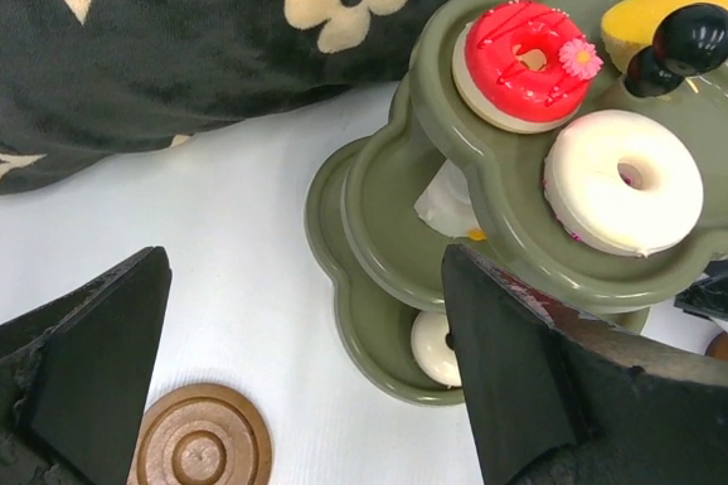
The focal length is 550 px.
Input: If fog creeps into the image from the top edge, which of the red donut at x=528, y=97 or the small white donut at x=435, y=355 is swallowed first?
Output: the red donut
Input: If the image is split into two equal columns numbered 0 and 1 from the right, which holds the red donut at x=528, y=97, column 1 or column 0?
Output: column 0
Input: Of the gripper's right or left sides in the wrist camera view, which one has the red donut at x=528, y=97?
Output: right
